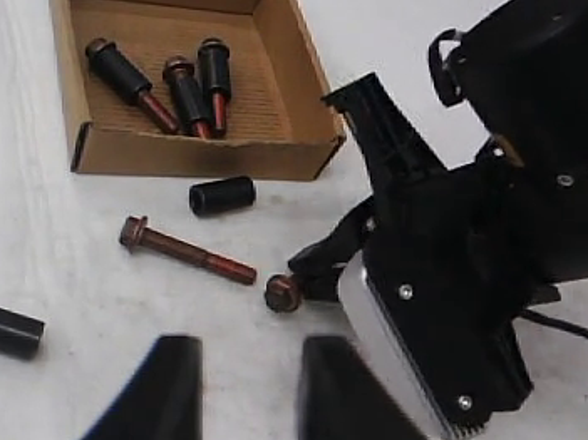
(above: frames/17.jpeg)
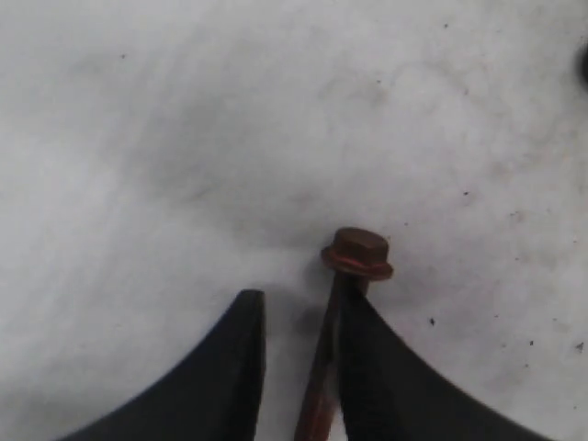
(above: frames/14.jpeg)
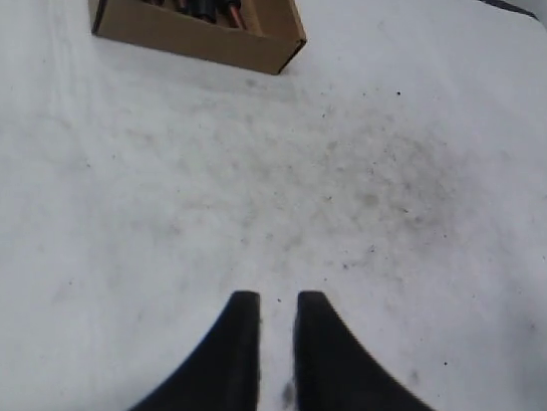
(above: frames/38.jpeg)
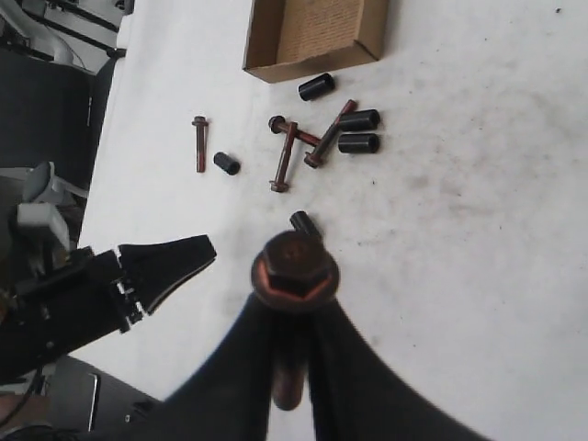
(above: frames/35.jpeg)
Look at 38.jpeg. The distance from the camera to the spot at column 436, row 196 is 431 millimetres.
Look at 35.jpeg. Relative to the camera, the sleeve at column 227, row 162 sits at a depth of 516 millimetres.
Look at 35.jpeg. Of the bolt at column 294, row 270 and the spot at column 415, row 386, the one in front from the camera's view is the bolt at column 294, row 270.
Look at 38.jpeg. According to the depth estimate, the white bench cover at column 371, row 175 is 402 millimetres from the camera.
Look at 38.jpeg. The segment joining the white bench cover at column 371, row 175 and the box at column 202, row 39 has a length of 168 millimetres.
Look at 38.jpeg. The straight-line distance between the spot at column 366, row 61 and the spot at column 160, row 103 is 243 millimetres.
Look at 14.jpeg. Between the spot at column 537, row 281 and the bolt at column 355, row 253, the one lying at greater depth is the spot at column 537, row 281.
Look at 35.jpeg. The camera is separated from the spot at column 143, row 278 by 352 millimetres.
